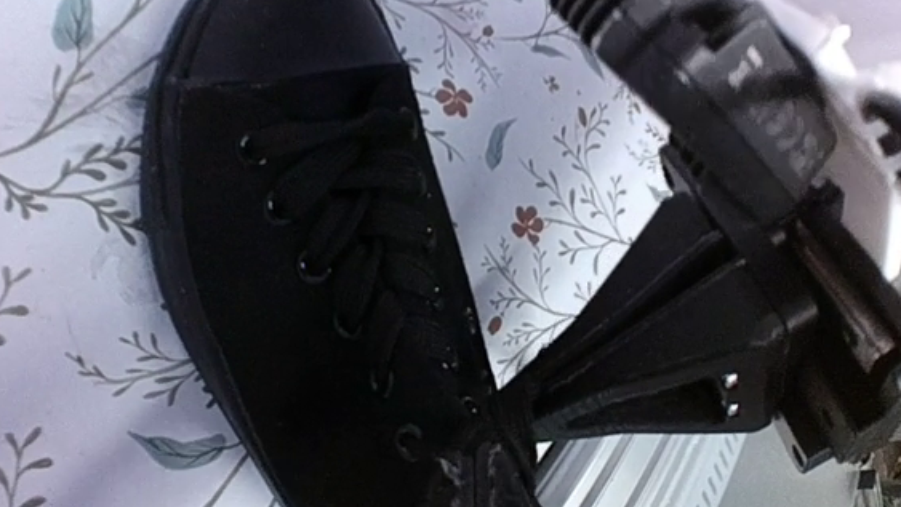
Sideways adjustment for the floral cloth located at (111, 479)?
Left: 99 millimetres.
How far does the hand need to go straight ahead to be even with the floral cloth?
Around 6 millimetres.
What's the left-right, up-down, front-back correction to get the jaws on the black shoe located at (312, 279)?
Left: 39 millimetres, up: 14 millimetres and forward: 44 millimetres.
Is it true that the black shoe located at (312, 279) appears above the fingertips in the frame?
Yes.
